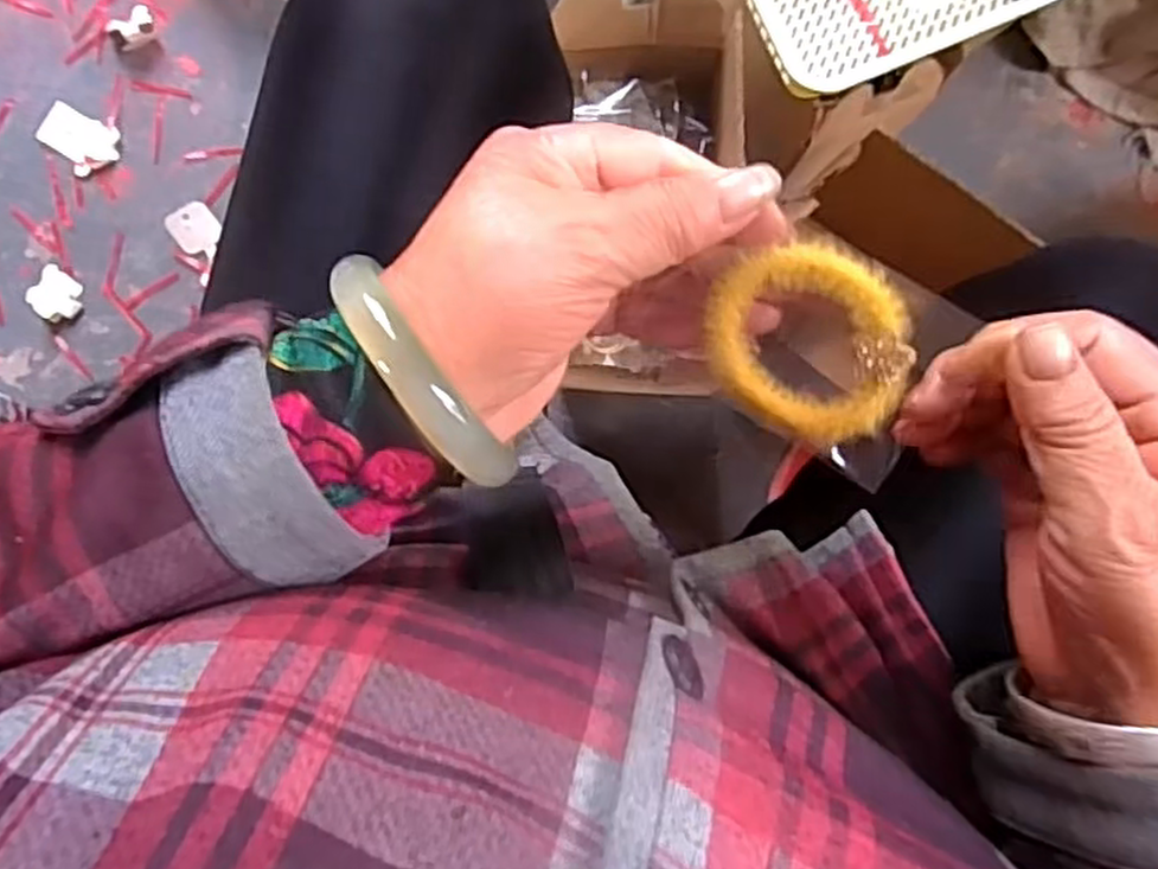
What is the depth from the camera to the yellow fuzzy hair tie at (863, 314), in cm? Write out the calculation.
Edge pixels: (817, 239), (818, 454)
True size across the view ≈ 6.2 cm
Size in the image = √((818 − 817)² + (454 − 239)²) = 215 px
Focal length ≈ 900 px
Depth = focal length × true size ÷ size in the image = 900 × 6.2 ÷ 215 = 26.0 cm
